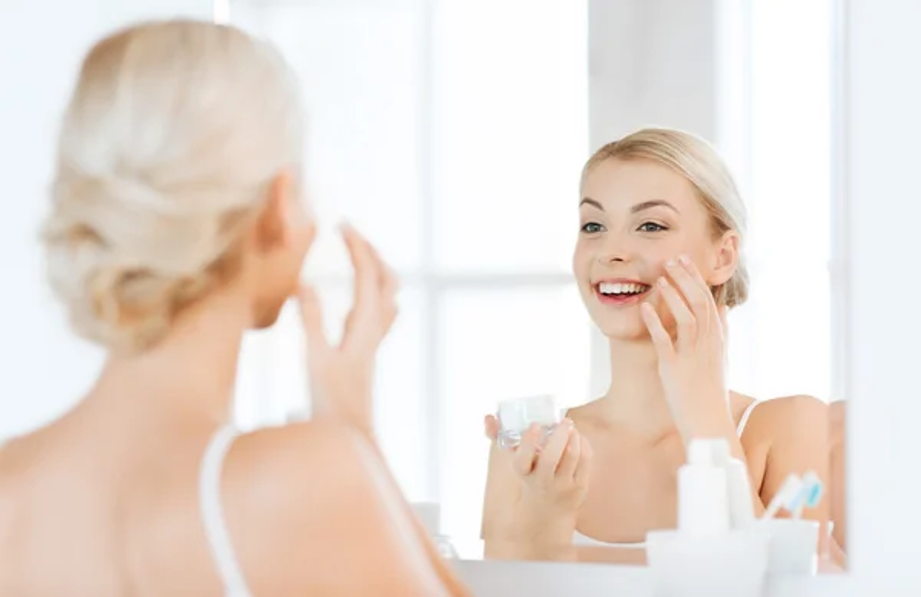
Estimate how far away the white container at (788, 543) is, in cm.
210.1
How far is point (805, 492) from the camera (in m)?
2.099
